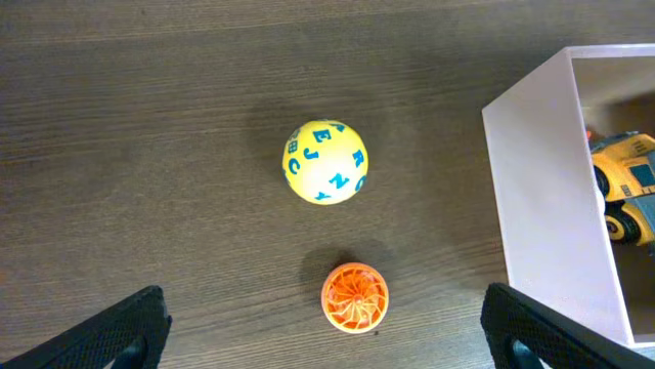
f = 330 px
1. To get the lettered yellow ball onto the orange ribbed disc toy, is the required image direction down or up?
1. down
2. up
1
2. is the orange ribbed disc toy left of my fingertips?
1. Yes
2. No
2
